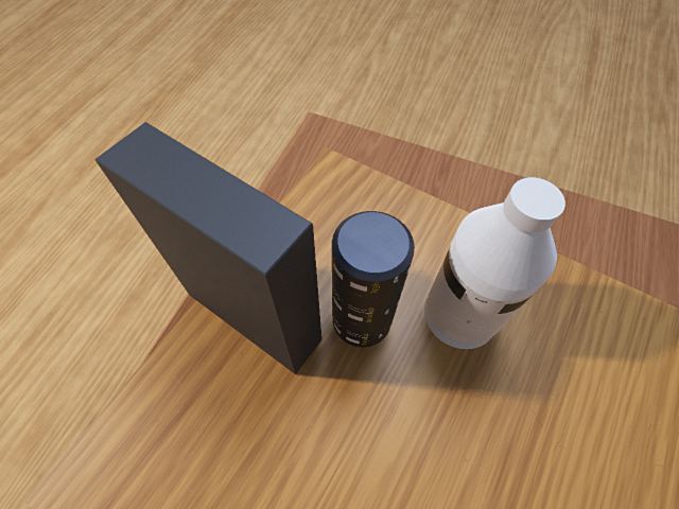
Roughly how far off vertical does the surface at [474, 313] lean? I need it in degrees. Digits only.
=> 0
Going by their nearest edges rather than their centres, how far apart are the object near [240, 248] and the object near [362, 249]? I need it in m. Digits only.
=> 0.014
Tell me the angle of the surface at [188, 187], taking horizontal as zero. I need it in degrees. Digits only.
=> 0
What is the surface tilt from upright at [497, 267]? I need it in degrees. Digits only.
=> 31
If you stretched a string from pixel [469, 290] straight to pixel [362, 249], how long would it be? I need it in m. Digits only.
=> 0.083
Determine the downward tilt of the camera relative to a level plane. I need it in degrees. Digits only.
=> 60
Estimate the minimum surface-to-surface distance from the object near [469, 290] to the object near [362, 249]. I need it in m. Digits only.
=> 0.031
